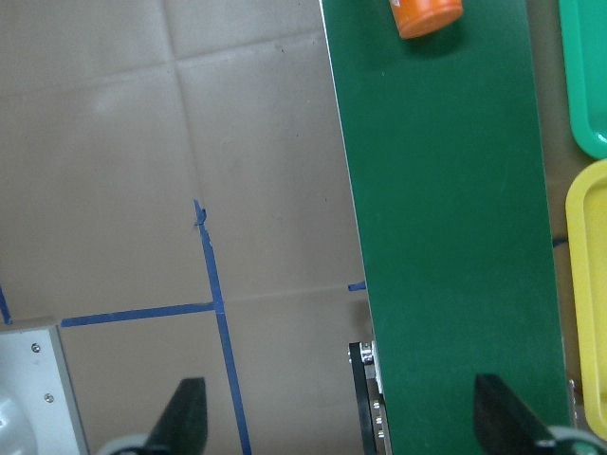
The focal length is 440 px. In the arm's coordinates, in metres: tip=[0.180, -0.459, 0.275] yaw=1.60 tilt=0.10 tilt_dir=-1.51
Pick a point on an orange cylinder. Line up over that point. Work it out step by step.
Orange cylinder: at (418, 18)
Spot straight below the gripper: (347, 258)
Offset right in the picture ~ 0.052 m
Offset up in the picture ~ 0.189 m
Picture right, in the arm's axes = (cos(yaw), sin(yaw)) = (cos(1.60), sin(1.60)) = (-0.029, 1.000)
Picture up, in the arm's axes = (-sin(yaw), cos(yaw)) = (-1.000, -0.029)
Move = offset right * picture right + offset up * picture up = 0.052 * (-0.029, 1.000) + 0.189 * (-1.000, -0.029) = (-0.191, 0.047) m
Target = tip + move = (0.180, -0.459) + (-0.191, 0.047) = (-0.011, -0.412) m
Distance to move = sqrt((-0.191)**2 + 0.047**2) = 0.197 m
Lined up before the move (within 0.02 m)? 0.197 >= 0.02, so no
